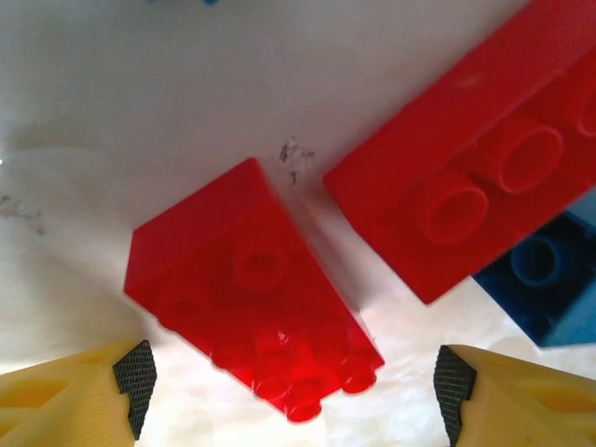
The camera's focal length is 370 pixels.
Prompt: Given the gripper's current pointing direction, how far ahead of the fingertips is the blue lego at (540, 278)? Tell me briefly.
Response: Approximately 0.6cm.

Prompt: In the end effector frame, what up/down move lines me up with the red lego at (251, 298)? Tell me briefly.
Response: Looks like 2.8cm up.

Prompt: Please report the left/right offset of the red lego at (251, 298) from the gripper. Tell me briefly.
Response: Close to 0.9cm to the left.

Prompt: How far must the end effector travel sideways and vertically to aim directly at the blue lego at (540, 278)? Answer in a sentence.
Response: Jog 6.1cm to the right and 2.1cm up.

